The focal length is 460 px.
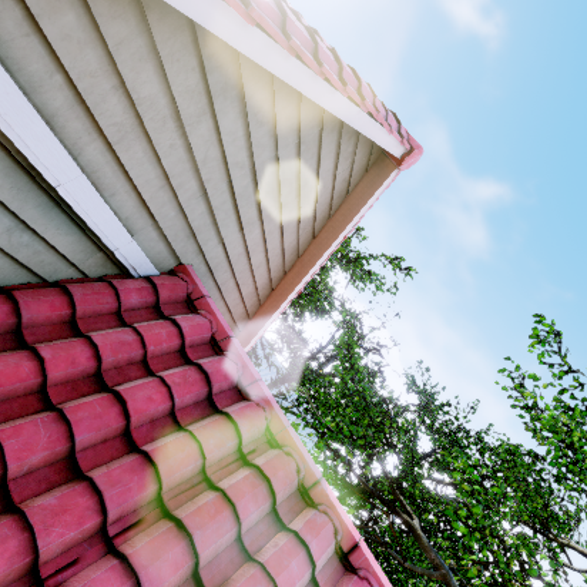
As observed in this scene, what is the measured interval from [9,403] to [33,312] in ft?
2.33

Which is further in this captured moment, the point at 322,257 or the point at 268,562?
the point at 322,257

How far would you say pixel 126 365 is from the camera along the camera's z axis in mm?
3695

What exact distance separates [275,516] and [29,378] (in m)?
2.15

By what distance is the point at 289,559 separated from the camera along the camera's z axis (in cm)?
350

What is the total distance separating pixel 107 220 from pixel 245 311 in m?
4.10

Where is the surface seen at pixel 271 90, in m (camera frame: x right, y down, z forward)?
(-0.17, -1.55, 3.36)

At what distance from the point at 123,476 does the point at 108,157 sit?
2124 mm

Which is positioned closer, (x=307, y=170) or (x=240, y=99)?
(x=240, y=99)

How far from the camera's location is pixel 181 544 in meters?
3.06

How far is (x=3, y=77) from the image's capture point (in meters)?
2.08

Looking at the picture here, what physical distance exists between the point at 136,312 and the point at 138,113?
6.24ft

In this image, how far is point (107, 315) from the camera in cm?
388

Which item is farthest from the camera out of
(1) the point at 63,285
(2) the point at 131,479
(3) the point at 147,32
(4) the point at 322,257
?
(4) the point at 322,257

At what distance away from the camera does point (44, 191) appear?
290cm

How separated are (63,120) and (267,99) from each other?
4.96ft

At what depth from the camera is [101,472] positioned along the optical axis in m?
3.02

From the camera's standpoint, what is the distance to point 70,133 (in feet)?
8.59

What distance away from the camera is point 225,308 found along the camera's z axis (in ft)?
22.0

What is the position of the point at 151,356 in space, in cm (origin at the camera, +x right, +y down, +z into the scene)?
(-122, 52, 390)

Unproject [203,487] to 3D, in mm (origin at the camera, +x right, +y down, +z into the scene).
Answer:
(-685, 1435, 3497)

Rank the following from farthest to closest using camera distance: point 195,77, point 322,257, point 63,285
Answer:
1. point 322,257
2. point 63,285
3. point 195,77

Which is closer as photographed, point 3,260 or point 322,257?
point 3,260
